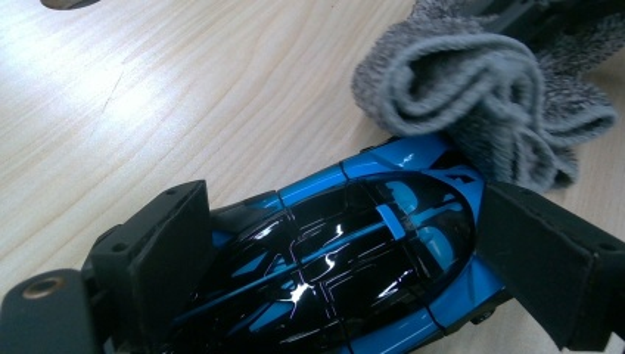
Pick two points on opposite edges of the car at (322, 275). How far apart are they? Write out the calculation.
Actual size ≈ 8.5 cm
Edges: (170, 337), (478, 213)
Size in pixels = √((478 - 170)² + (337 - 213)²) = 332 px
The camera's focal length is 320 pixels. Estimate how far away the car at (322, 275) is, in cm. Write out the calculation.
Distance from the camera = focal length × actual size / size in pixels = 320 × 8.5 / 332 = 8.2 cm
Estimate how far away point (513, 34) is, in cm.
12.2
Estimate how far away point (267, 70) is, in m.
0.177
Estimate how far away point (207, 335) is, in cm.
7.2
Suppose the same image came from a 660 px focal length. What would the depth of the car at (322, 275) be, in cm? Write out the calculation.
Distance from the camera = focal length × actual size / size in pixels = 660 × 8.5 / 332 = 16.9 cm
